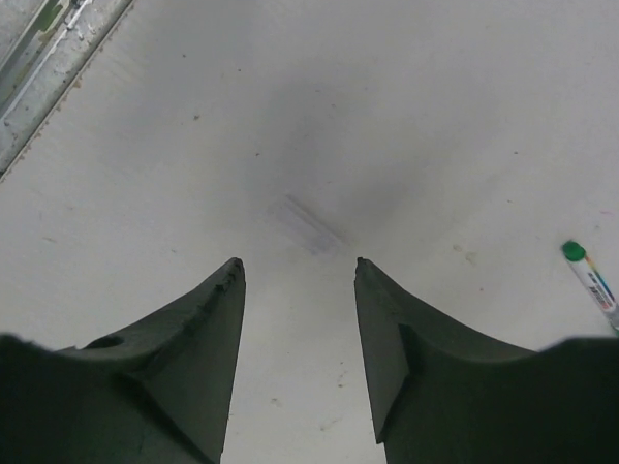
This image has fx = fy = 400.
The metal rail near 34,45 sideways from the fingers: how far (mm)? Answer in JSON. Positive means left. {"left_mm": 95}
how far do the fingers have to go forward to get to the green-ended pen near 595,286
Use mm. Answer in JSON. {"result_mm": 44}
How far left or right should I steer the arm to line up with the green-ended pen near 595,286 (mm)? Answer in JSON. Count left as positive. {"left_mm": -182}
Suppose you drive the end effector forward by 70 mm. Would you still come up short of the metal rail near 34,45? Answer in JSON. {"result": false}
